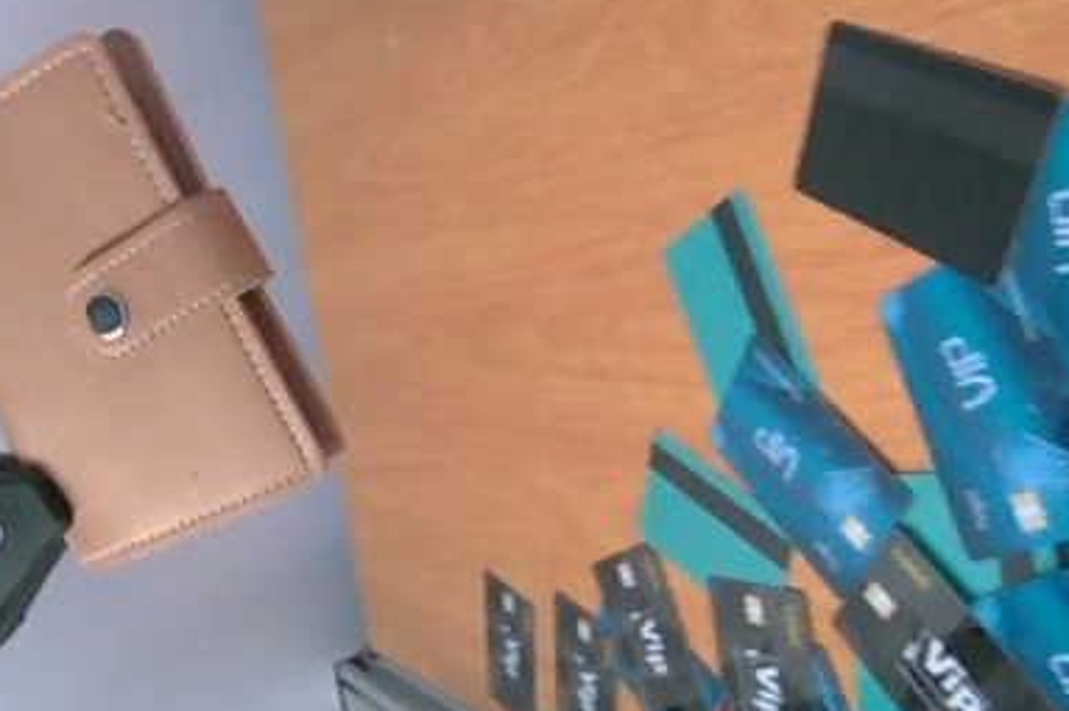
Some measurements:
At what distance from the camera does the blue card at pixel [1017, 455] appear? 30.7 cm.
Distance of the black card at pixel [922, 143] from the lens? 31.4 cm.
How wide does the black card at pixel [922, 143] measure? 5.2 cm.
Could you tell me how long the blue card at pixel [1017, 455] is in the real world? 8.2 cm.
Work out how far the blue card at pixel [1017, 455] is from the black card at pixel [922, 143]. 9.3 cm.
